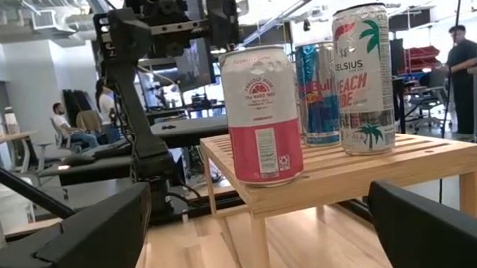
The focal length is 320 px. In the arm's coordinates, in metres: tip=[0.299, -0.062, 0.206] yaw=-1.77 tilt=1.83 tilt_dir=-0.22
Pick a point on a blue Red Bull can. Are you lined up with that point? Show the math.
Blue Red Bull can: pixel (313, 55)
Where the gripper would land, going straight down: below the picture
Error right in the picture ≈ 0.099 m
Error up in the picture ≈ 0.311 m
Picture right, in the arm's axes = (cos(yaw), sin(yaw)) = (cos(-1.77), sin(-1.77)) = (-0.198, -0.980)
Picture up, in the arm's axes = (-sin(yaw), cos(yaw)) = (0.980, -0.198)
Move = error right · picture right + error up · picture up = 0.099 · (-0.198, -0.980) + 0.311 · (0.980, -0.198) = (0.285, -0.159) m
Goal = tip + move = (0.299, -0.062) + (0.285, -0.159) = (0.584, -0.221) m
Length of the move = √(0.285² + (-0.159)²) = 0.326 m
Lined up (within 0.02 m)? 0.326 ≥ 0.02, so no
